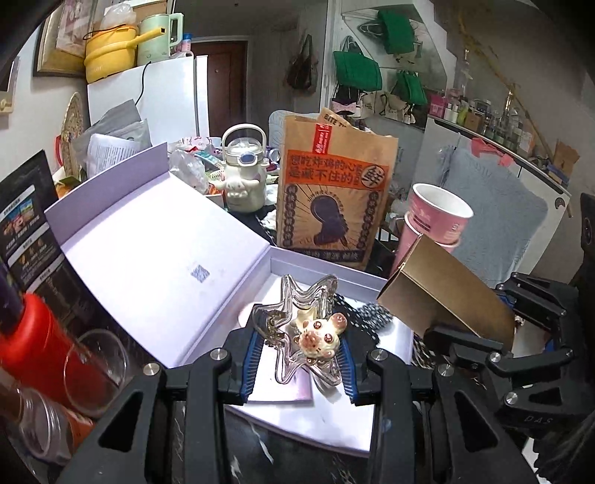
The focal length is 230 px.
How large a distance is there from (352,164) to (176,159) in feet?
1.08

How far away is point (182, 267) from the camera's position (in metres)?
0.25

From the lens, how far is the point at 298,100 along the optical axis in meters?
2.00

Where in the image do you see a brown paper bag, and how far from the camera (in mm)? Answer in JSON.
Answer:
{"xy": [334, 204], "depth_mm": 308}

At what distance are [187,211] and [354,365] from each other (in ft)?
1.00

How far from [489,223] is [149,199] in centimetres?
95.2

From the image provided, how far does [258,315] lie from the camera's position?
0.342 ft

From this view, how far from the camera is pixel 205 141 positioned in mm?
742

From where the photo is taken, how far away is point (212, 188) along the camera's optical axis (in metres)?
0.47

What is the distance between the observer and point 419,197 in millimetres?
242

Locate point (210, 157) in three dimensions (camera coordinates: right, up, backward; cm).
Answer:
(-28.0, 30.7, -65.7)

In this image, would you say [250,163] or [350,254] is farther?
[250,163]

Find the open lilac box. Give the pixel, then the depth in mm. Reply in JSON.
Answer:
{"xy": [357, 439], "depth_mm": 182}

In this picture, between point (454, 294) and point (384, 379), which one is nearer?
point (384, 379)

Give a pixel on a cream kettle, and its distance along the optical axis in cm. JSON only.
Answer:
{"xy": [243, 175], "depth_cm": 43.8}

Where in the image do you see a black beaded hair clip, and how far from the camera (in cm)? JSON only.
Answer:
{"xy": [372, 320], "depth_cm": 28.3}

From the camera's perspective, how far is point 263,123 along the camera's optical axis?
2.90 metres

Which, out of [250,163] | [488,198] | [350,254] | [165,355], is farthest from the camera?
[488,198]

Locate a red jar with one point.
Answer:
[29, 342]

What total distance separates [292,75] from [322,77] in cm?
42.6

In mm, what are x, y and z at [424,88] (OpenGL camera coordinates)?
(1369, 1748, -1683)

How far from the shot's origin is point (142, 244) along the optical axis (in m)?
0.24

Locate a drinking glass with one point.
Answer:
(96, 368)
